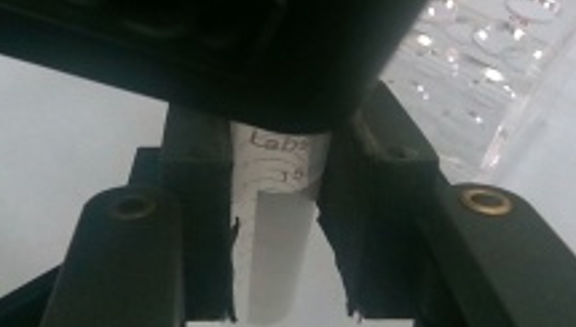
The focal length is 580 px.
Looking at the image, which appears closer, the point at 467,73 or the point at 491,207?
the point at 491,207

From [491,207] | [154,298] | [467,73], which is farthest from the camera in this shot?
[467,73]

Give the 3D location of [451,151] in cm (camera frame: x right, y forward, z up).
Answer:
(5.5, 20.4, 0.4)

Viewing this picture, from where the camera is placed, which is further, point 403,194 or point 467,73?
point 467,73

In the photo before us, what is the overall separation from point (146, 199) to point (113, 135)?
0.518 ft

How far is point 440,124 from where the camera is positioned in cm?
19.9

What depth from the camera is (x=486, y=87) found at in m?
0.178

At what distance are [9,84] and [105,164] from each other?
0.066 m

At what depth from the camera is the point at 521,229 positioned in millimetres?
81

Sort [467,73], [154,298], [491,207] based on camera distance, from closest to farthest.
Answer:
[154,298]
[491,207]
[467,73]

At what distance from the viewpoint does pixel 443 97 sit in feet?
0.629

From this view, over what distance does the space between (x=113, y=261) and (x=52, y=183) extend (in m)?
0.158

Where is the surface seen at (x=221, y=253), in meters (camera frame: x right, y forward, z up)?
(-0.011, 0.091, -0.014)

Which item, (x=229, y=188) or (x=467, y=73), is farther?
(x=467, y=73)

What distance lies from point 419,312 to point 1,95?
21.0 centimetres

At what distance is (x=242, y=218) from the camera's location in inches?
4.39

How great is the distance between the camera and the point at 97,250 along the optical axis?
0.072 m

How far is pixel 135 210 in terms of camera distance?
82 mm

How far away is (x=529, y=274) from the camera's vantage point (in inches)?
2.85

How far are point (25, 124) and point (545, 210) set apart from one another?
0.677ft

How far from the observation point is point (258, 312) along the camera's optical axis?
133 millimetres

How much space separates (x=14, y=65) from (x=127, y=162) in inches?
3.20

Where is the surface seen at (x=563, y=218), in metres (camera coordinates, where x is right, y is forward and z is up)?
(0.101, 0.227, -0.020)
